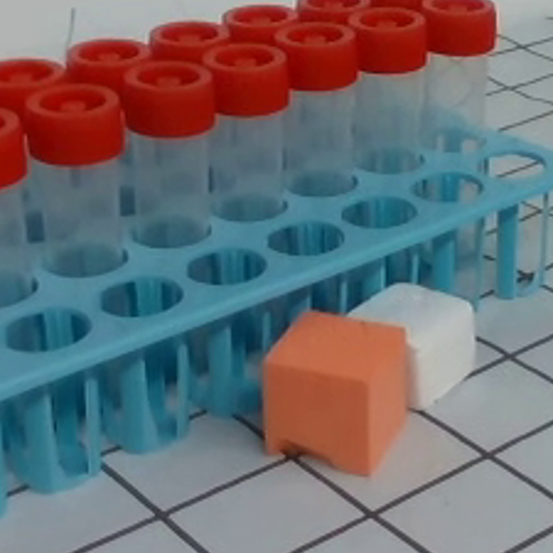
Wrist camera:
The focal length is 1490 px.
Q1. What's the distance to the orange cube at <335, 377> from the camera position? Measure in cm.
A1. approximately 46.8 cm

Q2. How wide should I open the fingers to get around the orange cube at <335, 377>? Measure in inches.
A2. approximately 1.9 in

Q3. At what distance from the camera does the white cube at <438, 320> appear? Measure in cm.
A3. approximately 51.2 cm

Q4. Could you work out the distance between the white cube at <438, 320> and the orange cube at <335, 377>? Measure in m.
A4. approximately 0.056 m

